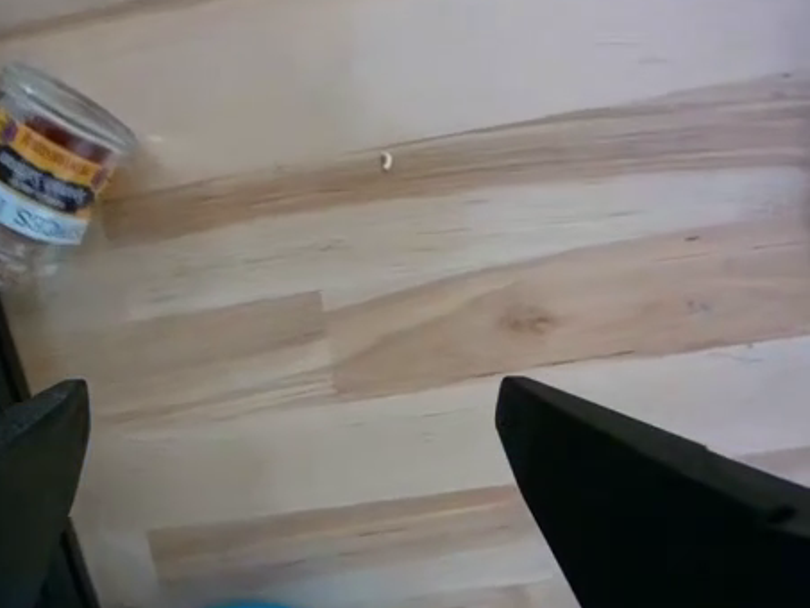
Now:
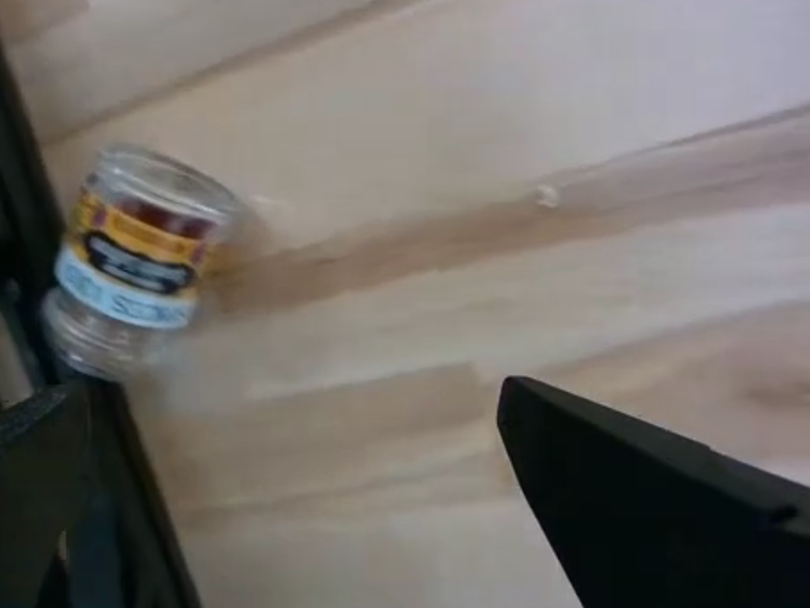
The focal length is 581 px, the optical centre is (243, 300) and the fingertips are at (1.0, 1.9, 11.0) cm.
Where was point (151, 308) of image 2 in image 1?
[51, 224]
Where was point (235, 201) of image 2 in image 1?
[130, 134]
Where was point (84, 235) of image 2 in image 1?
out of view
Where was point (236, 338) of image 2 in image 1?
[120, 261]
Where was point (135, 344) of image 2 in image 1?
[29, 257]
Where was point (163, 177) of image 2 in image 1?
[67, 102]
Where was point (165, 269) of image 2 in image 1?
[68, 188]
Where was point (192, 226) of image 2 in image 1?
[97, 150]
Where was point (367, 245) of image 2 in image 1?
[243, 187]
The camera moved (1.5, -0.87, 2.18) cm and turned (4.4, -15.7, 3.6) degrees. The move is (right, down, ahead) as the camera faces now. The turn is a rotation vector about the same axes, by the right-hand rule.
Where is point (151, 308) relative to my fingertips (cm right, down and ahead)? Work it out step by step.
In image 1: (51, 224)
Lens distortion: small
Without the rotation = (51, 224) rotated by (-4.4, 15.7, -3.6) degrees = (215, 279)
Disparity in x = 215 − 151 = 64 px
Pixels from centre = 215 − 243 = -28 px
Depth = (focal length × move right − pixels from centre × move ahead) ÷ disparity = (581 × 1.5 − (-28) × 2.18) ÷ 64 = (871.5 − (-61.04)) ÷ 64 = 932.54 ÷ 64 = 14.6 cm
Right of the camera = (x − centre x) × depth ÷ focal length = (151 − 243) × 14.6 ÷ 581 = -2.3 cm
Down from the camera = (y − centre y) × depth ÷ focal length = (308 − 300) × 14.6 ÷ 581 = 0.2 cm
From the fingertips = (right, down, depth) − fingertips = (-2.3, 0.2, 14.6) − (1.0, 1.9, 11.0) = (-3.3, -1.7, 3.6) cm
Between the fingers? no
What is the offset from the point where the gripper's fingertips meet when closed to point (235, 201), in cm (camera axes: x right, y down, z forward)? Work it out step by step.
In image 1: (130, 134)
Lens distortion: small
Without the rotation = (130, 134) rotated by (-4.4, 15.7, -3.6) degrees = (283, 186)
Disparity in x = 283 − 235 = 48 px
Pixels from centre = 283 − 243 = 40 px
Depth = (focal length × move right − pixels from centre × move ahead) ÷ disparity = (581 × 1.5 − 40 × 2.18) ÷ 48 = (871.5 − 87.2) ÷ 48 = 784.3 ÷ 48 = 16.3 cm
Right of the camera = (x − centre x) × depth ÷ focal length = (235 − 243) × 16.3 ÷ 581 = -0.2 cm
Down from the camera = (y − centre y) × depth ÷ focal length = (201 − 300) × 16.3 ÷ 581 = -2.8 cm
From the fingertips = (right, down, depth) − fingertips = (-0.2, -2.8, 16.3) − (1.0, 1.9, 11.0) = (-1.2, -4.7, 5.3) cm
Between the fingers? no
